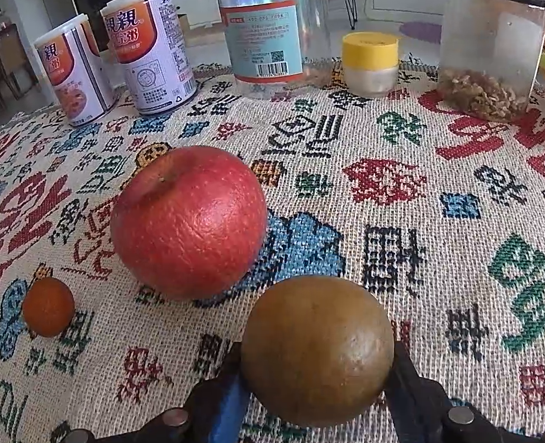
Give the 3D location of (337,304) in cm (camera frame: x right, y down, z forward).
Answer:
(1.8, 2.2, 9.0)

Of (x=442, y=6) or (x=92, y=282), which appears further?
(x=442, y=6)

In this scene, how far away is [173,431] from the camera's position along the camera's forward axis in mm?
66

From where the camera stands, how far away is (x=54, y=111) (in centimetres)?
42.2

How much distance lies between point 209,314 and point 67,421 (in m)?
0.091

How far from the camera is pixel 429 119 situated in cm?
22.5

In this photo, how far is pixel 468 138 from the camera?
20.6 centimetres

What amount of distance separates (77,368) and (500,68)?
332mm

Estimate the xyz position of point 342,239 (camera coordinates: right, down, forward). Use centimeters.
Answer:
(3.4, 0.9, 16.4)

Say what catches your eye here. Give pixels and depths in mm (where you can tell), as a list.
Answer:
- clear jar (274, 24)
- red apple (189, 221): 121 mm
- small dark-orange fruit (48, 307): 142 mm
- yellow-lidded pot (370, 63): 237 mm
- round brown-green fruit (317, 351): 83 mm

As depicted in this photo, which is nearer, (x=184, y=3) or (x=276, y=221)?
(x=276, y=221)

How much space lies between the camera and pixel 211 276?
130 mm

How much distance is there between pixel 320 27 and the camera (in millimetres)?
251

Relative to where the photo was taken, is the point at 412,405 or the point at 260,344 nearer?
the point at 412,405

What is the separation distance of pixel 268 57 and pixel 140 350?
223mm

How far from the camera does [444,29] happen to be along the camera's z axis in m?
0.220

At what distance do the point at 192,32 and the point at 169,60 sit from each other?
99.14 inches

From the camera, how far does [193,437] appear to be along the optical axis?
65mm
